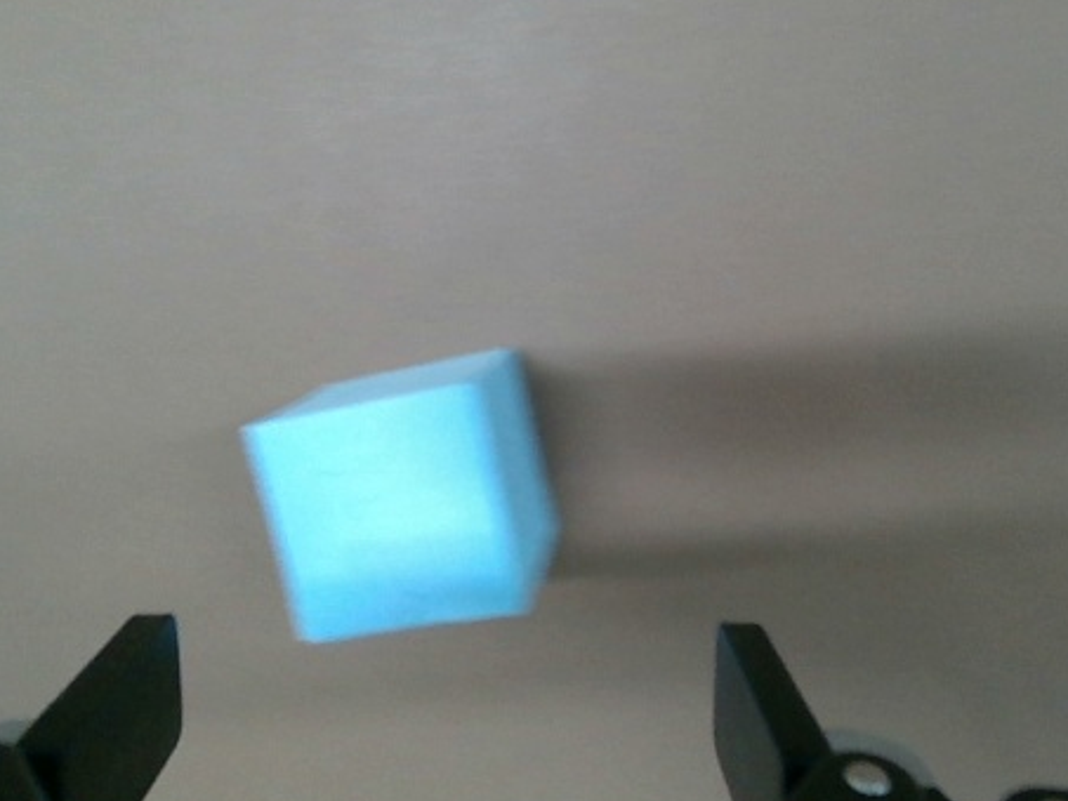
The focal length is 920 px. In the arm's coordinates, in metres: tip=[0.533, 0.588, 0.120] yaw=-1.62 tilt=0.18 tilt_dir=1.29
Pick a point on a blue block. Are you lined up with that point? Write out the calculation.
Blue block: pixel (401, 479)
Spot straight below the gripper: (510, 534)
Error right in the picture ≈ -0.026 m
Error up in the picture ≈ 0.013 m
Picture right, in the arm's axes = (cos(yaw), sin(yaw)) = (cos(-1.62), sin(-1.62)) = (-0.049, -0.999)
Picture up, in the arm's axes = (-sin(yaw), cos(yaw)) = (0.999, -0.049)
Move = error right × picture right + error up × picture up = -0.026 × (-0.049, -0.999) + 0.013 × (0.999, -0.049) = (0.014, 0.025) m
New position = tip + move = (0.533, 0.588) + (0.014, 0.025) = (0.547, 0.613) m
Distance to move = √(0.014² + 0.025²) = 0.029 m
Lined up (within 0.02 m)? 0.029 ≥ 0.02, so no
